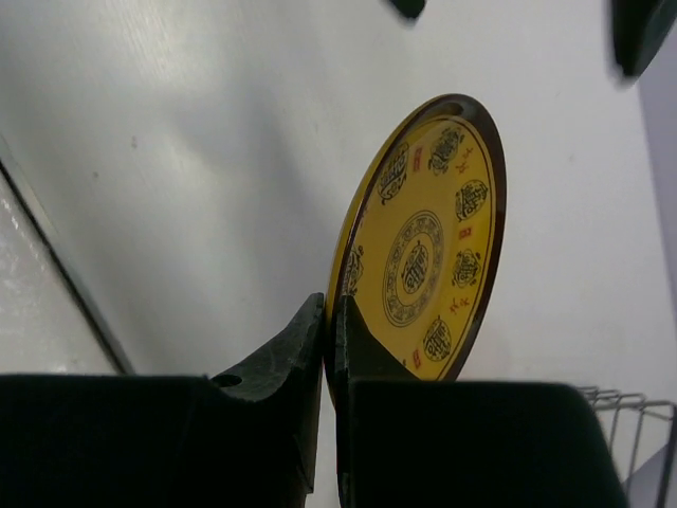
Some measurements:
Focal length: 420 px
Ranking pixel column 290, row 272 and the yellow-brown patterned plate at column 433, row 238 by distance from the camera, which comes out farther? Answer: Pixel column 290, row 272.
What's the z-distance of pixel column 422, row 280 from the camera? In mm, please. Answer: About 208 mm.
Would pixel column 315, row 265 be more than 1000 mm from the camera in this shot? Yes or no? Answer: No.
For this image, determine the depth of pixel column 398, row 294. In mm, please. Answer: About 193 mm.
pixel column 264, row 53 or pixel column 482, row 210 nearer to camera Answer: Pixel column 482, row 210.
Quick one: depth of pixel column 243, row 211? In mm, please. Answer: About 382 mm.
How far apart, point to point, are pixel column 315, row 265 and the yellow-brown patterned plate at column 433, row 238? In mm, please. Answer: About 222 mm.
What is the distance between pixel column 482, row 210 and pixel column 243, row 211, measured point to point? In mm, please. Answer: About 233 mm.
